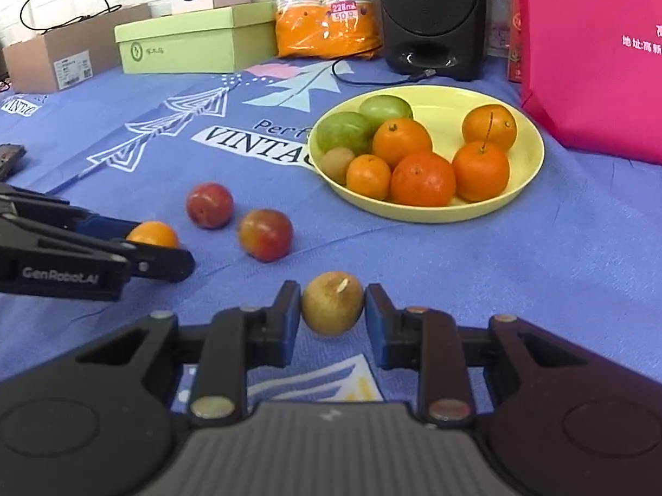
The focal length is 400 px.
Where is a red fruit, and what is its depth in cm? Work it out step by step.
Position in the image: (264, 230)
Edges: (238, 235), (292, 235)
Size in pixels = 292 - 238 = 54 px
True size: about 3.0 cm
Distance from the camera = focal length * true size / size in pixels = 400 * 3.0 / 54 = 22.2 cm
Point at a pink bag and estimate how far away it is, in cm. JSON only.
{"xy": [604, 82], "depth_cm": 26.8}
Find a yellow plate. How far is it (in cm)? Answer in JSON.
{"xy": [441, 109], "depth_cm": 37.1}
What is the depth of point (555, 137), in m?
0.299
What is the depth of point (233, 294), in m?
0.208
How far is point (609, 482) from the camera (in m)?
0.033
